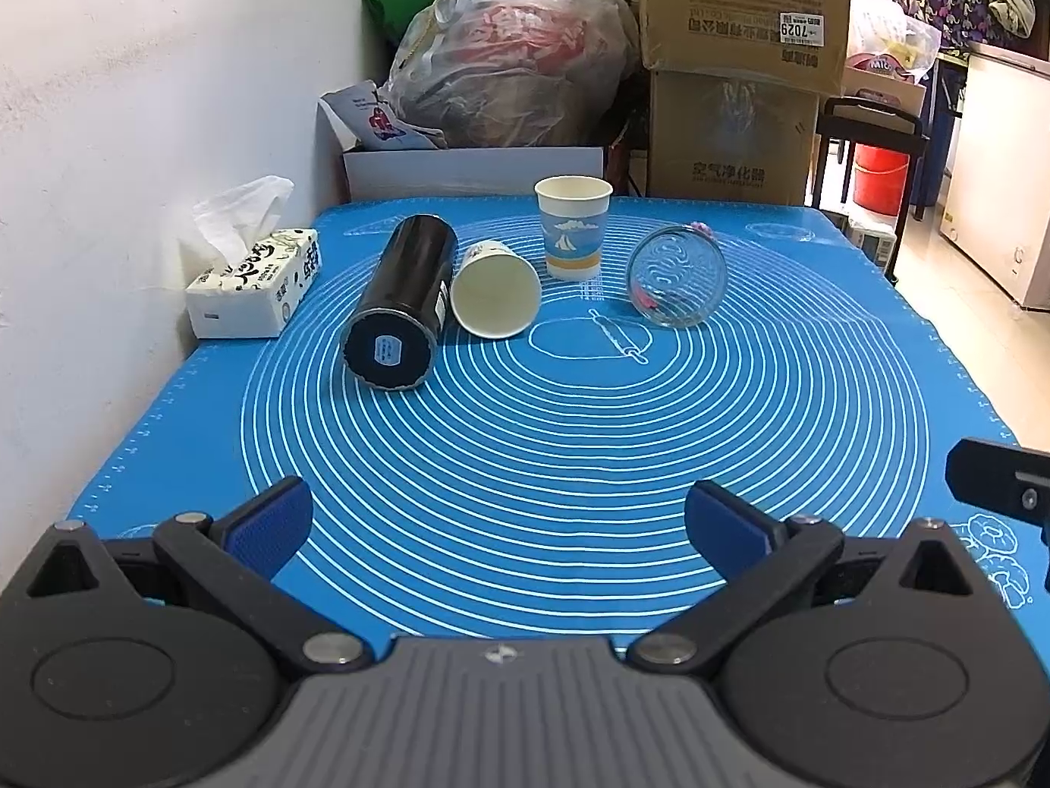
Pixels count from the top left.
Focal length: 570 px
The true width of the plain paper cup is 3 inches.
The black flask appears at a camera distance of 15 inches.
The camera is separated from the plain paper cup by 17 inches.
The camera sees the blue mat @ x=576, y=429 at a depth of 14 inches.
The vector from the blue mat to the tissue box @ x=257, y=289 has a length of 11 inches.
